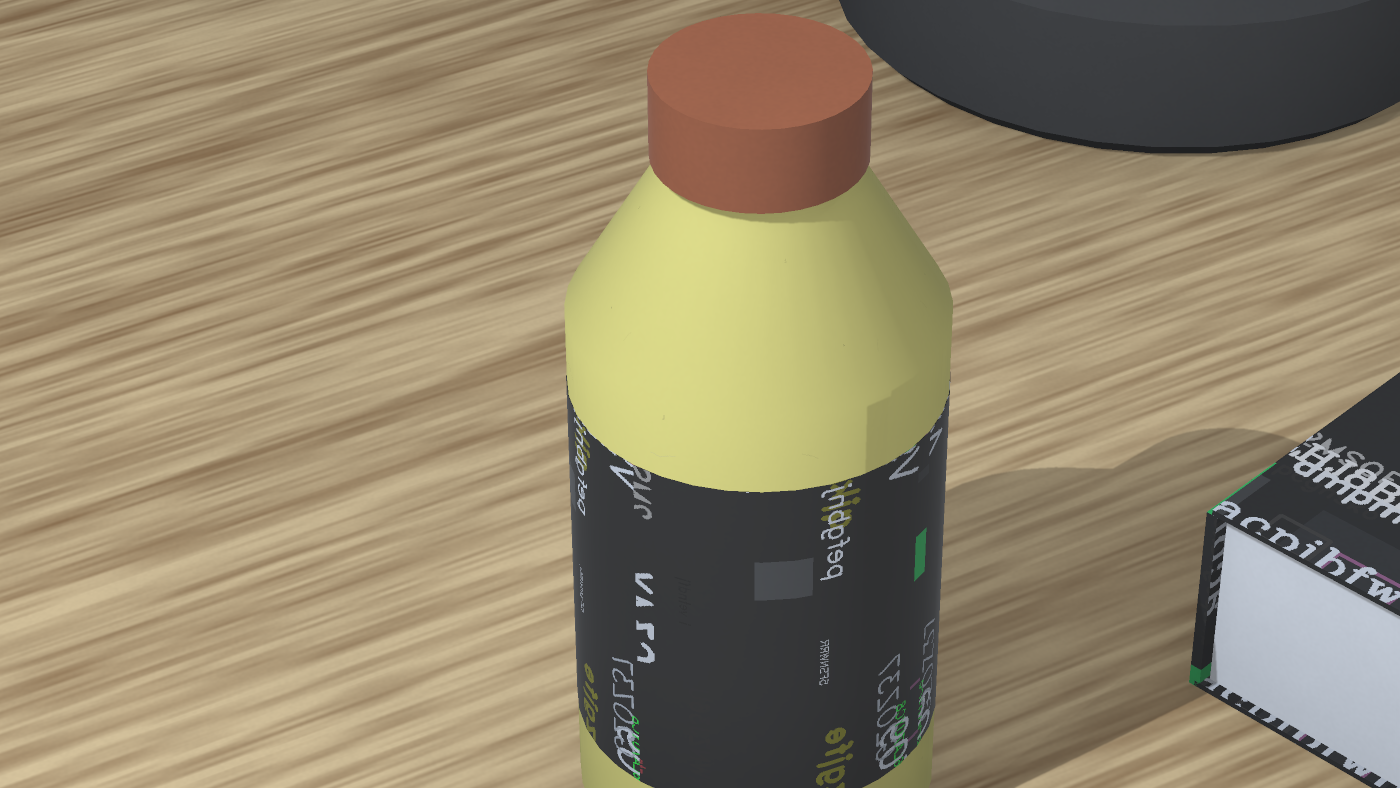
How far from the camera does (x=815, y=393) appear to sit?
0.455 m

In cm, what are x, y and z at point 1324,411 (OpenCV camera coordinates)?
(10.9, 0.3, 59.9)

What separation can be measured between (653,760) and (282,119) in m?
0.225

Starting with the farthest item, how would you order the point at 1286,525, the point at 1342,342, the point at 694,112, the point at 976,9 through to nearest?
1. the point at 976,9
2. the point at 1342,342
3. the point at 1286,525
4. the point at 694,112

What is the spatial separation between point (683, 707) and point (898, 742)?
35mm

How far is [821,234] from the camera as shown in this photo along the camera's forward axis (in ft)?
1.490

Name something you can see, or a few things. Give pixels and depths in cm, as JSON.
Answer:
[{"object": "bottle", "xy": [757, 435], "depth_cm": 45.6}]

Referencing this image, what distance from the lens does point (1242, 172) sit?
662 mm

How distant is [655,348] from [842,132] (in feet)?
0.127

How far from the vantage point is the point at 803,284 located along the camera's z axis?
0.454 metres

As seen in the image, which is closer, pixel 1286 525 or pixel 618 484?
pixel 618 484

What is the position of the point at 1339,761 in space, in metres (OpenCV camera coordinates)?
(0.098, 0.056, 0.525)

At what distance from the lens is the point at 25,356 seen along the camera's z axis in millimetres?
615

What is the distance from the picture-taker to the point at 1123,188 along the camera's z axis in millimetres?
657

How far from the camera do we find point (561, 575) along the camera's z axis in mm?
564

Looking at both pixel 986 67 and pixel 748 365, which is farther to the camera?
pixel 986 67

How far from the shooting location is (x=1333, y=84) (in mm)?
660

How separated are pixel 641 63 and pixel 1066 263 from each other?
0.356 feet
